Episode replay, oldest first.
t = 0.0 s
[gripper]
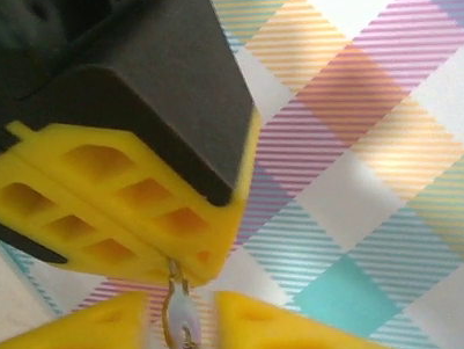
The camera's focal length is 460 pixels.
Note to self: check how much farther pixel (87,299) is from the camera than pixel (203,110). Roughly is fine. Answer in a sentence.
I'd say 55 centimeters.
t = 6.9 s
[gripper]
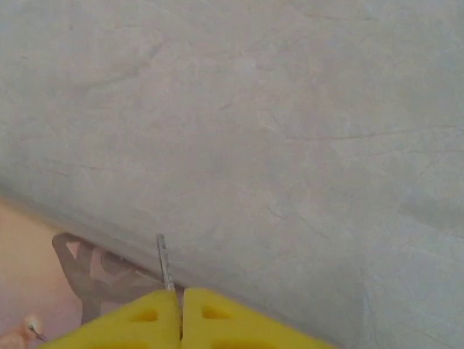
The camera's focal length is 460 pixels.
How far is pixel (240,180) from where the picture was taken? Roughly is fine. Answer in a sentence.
It's about 23 centimeters away.
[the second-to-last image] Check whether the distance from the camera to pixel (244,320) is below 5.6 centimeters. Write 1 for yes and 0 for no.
0
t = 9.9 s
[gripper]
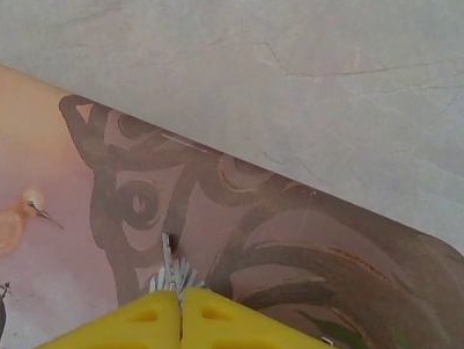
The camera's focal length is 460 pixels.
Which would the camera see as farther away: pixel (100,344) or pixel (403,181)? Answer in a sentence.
Pixel (403,181) is the more distant one.
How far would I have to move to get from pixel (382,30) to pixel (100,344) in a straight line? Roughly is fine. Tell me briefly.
Straight line: 18 centimeters.
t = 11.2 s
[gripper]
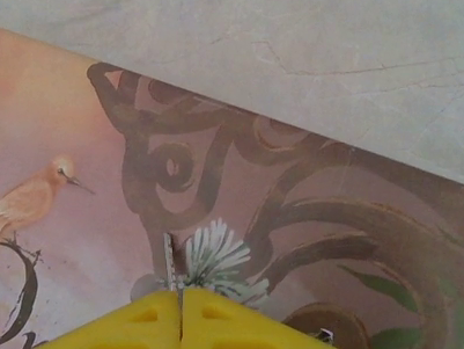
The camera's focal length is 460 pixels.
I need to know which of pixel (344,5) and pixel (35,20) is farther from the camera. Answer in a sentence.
It's pixel (35,20).
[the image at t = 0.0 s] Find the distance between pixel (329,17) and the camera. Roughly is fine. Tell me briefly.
Roughly 55 centimeters from the viewpoint.
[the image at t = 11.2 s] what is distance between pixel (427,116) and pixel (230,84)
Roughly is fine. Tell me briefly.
Estimated: 8 centimeters.
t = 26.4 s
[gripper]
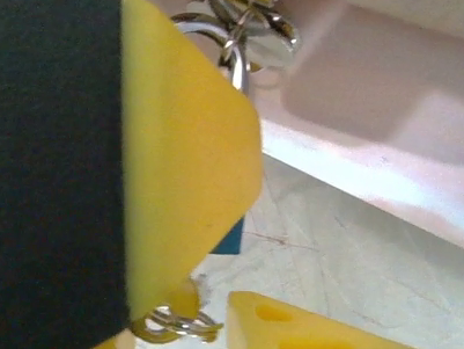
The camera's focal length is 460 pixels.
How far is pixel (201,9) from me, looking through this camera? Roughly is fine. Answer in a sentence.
Its depth is about 9 centimeters.
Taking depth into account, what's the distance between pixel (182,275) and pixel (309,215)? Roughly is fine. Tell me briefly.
14 centimeters
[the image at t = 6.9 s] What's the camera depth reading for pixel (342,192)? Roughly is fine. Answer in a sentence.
I'd say 22 centimeters.
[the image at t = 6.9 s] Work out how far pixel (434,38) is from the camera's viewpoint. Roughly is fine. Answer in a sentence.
Its depth is about 23 centimeters.
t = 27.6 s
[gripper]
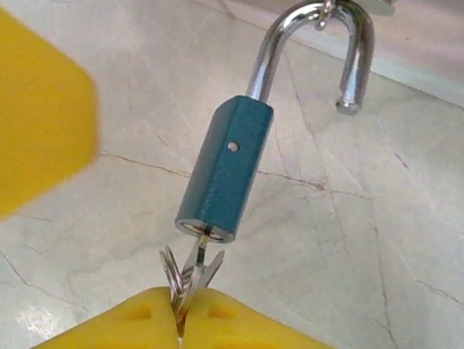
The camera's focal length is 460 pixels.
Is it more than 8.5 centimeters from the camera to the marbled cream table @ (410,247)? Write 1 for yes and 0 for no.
1
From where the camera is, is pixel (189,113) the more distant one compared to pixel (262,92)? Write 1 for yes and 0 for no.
1
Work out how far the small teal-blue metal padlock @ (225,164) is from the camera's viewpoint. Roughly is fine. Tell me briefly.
Roughly 8 centimeters.
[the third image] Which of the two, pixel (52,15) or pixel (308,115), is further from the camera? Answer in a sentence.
Pixel (52,15) lies farther out.
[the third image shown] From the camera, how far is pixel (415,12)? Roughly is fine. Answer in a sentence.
It's 20 centimeters away.
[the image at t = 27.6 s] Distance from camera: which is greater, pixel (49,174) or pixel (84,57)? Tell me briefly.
Pixel (84,57), by depth.
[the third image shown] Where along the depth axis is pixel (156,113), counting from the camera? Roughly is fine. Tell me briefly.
Depth: 21 centimeters.
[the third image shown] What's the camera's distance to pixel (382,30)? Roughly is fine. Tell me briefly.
20 centimeters from the camera.
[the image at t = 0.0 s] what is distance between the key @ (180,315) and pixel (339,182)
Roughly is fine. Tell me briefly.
roughly 49 centimeters
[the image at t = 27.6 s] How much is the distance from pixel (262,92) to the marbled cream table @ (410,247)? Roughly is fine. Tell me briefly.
Estimated: 7 centimeters.
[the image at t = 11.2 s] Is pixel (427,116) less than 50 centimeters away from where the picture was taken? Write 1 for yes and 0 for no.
1
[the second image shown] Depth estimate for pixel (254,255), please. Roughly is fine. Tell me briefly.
Looks like 22 centimeters.
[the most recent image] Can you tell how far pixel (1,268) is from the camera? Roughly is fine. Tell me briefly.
Maybe 16 centimeters.
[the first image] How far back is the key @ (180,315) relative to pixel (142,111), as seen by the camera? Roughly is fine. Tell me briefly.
Around 3 centimeters deeper.
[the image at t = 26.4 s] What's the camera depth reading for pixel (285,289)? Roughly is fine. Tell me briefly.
Close to 18 centimeters.
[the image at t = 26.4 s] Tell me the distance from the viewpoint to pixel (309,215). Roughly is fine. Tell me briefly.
19 centimeters from the camera.
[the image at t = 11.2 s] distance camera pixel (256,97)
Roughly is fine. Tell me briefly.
Roughly 20 centimeters.
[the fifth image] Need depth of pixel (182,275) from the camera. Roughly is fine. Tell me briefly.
About 5 centimeters from the camera.
